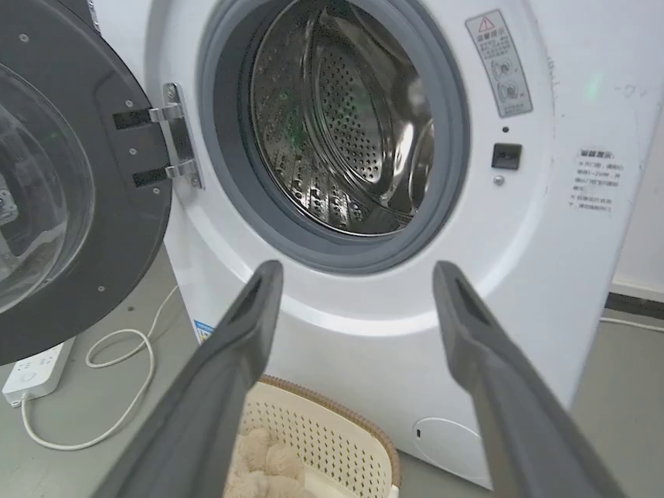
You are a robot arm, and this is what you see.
Question: Work out how far the white machine seen at (356, 346) is from the surface at (209, 235). Report lengths in m.
Answer: Approx. 0.273m

Question: Camera-to-white machine seen at (356, 346) range in m?
Answer: Approx. 0.496m

Question: Which is closer: the surface at (438, 223), the surface at (306, 322)?
Answer: The surface at (438, 223)

